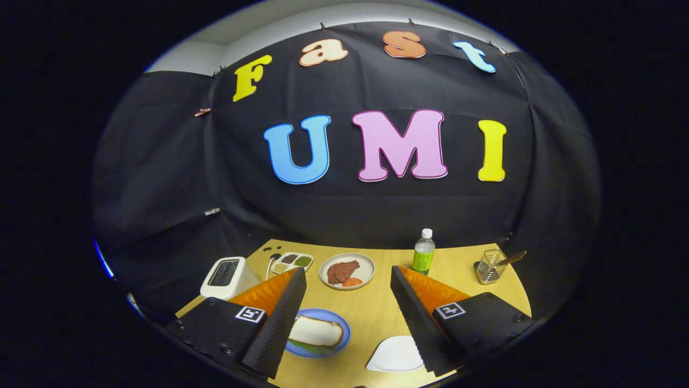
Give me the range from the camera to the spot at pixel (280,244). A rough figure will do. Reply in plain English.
Around 0.86 meters.

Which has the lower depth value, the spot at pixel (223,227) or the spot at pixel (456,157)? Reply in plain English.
The spot at pixel (456,157).

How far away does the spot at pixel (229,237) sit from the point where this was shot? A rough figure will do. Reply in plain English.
Its depth is about 0.99 meters.

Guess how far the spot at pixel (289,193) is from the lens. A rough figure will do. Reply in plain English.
Close to 0.80 meters.

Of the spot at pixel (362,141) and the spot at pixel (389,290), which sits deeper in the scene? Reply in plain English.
My answer is the spot at pixel (362,141).

